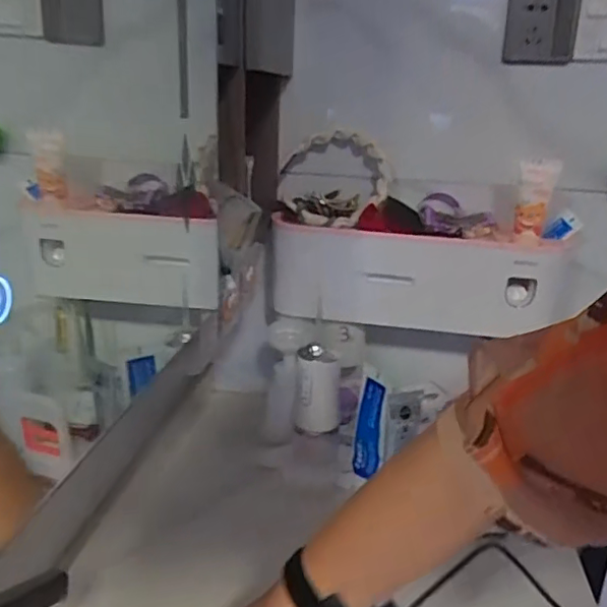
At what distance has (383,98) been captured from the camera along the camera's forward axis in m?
1.38

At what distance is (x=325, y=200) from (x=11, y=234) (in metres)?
0.46

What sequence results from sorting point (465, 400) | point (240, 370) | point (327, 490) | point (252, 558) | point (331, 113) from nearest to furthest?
point (465, 400) → point (252, 558) → point (327, 490) → point (240, 370) → point (331, 113)

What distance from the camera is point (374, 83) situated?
130.7 centimetres

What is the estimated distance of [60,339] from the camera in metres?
0.97

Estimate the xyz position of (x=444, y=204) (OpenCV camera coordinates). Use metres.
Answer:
(0.207, -0.144, 0.872)

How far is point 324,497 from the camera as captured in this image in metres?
0.73

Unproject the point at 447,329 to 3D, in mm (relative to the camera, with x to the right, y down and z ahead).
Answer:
(199, 36, 818)

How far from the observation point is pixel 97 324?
99.5 cm

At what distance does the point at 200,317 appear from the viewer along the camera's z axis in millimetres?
919

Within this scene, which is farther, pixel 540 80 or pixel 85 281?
pixel 85 281

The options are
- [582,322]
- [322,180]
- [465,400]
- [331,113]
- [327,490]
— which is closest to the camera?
[582,322]

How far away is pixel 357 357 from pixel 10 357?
484mm

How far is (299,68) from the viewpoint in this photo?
962 mm

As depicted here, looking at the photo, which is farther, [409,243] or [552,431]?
[409,243]

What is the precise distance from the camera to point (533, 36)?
77.3 cm

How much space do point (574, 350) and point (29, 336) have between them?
72.6 centimetres

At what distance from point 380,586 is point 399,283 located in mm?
460

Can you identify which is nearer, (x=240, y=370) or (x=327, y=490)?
(x=327, y=490)

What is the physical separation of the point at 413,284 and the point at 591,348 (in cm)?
50.1

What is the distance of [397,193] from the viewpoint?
848mm

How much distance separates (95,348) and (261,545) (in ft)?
1.64

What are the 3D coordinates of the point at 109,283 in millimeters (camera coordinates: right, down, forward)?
(-288, -30, 894)
